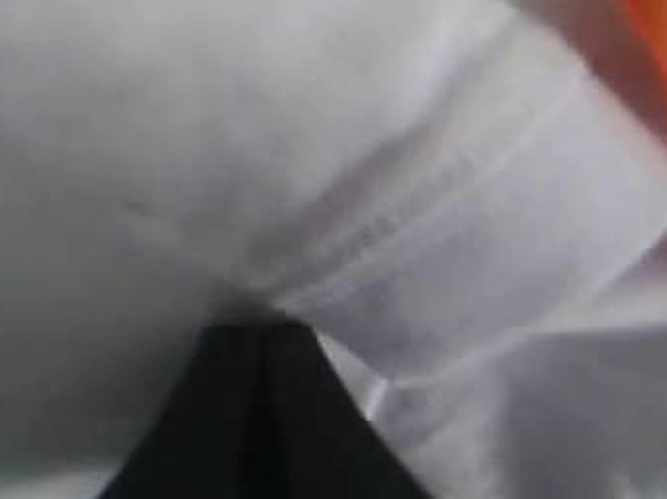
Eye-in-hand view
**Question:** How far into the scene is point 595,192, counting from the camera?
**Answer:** Estimated at 11.9 centimetres.

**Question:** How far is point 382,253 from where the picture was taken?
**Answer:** Maybe 11.5 centimetres.

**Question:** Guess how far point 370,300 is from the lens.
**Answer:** The depth is 11.8 centimetres.

